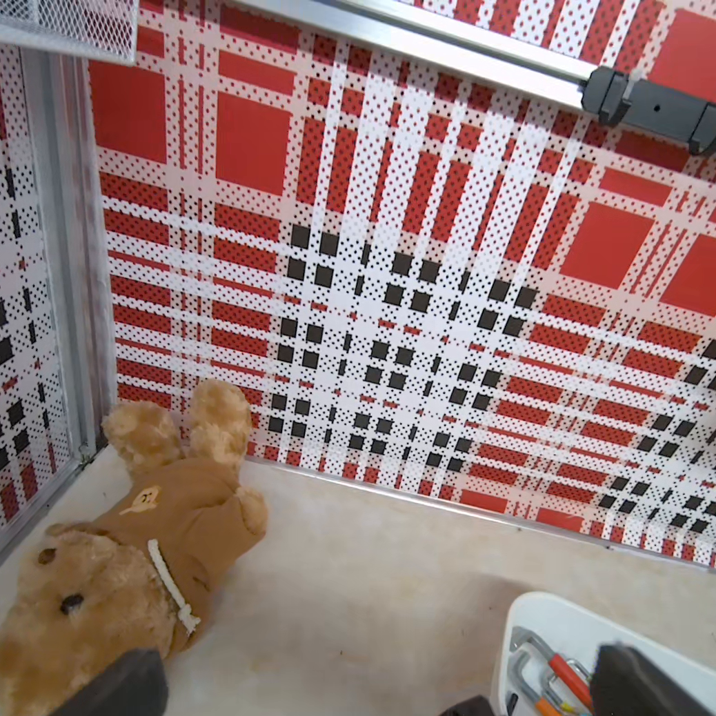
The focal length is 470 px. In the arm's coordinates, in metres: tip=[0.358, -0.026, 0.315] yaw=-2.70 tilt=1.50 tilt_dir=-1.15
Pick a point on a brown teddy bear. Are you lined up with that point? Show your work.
Brown teddy bear: pixel (118, 588)
Where the gripper would land if lowered straight down: below the image
Error right in the image ≈ -0.132 m
Error up in the image ≈ 0.162 m
Image right, in the arm's axes = (cos(yaw), sin(yaw)) = (cos(-2.70), sin(-2.70)) = (-0.904, -0.427)
Image up, in the arm's axes = (-sin(yaw), cos(yaw)) = (0.427, -0.904)
Move = error right * image right + error up * image up = -0.132 * (-0.904, -0.427) + 0.162 * (0.427, -0.904) = (0.189, -0.090) m
Target = tip + move = (0.358, -0.026) + (0.189, -0.090) = (0.547, -0.116) m
Distance to move = sqrt(0.189^2 + (-0.090)^2) = 0.209 m
Lined up (within 0.02 m)? 0.209 >= 0.02, so no
